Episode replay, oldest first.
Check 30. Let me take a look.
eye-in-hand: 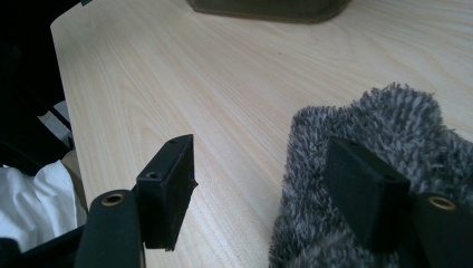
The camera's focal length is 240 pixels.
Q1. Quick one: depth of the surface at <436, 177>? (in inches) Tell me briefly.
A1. Depth: 3.1 inches.

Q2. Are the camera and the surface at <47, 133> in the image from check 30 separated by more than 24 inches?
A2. No

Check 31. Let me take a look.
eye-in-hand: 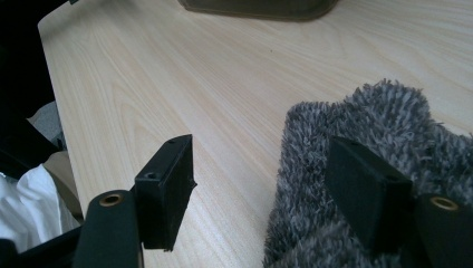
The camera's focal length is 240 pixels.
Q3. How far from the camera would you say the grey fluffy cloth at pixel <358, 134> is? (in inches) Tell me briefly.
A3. About 4.0 inches.

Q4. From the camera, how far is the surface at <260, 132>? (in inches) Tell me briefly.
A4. Looks like 6.9 inches.

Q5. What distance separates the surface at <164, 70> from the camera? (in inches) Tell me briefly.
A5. I'd estimate 10.0 inches.

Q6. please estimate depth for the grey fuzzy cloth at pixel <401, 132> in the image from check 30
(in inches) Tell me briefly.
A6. 3.7 inches.

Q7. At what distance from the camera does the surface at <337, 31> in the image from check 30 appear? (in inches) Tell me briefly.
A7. 8.1 inches.

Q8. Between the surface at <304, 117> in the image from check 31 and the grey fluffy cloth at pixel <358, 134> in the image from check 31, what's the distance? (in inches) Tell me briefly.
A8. They're about 1.2 inches apart.

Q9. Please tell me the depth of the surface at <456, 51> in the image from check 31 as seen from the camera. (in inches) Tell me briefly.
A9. 6.3 inches or so.

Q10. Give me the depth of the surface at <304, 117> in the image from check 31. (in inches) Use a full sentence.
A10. The camera is 5.0 inches from the surface at <304, 117> in the image from check 31.

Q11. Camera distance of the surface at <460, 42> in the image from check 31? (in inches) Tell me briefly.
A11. The depth is 6.4 inches.

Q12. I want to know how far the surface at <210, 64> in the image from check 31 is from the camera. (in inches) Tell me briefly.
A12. The depth is 9.3 inches.

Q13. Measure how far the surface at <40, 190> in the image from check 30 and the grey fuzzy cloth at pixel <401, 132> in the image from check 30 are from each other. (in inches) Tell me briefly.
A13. That's roughly 16.0 inches.

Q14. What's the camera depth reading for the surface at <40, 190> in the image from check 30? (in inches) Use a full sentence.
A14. The camera is 12.7 inches from the surface at <40, 190> in the image from check 30.

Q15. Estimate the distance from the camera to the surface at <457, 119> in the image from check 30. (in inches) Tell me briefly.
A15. About 5.4 inches from the camera.

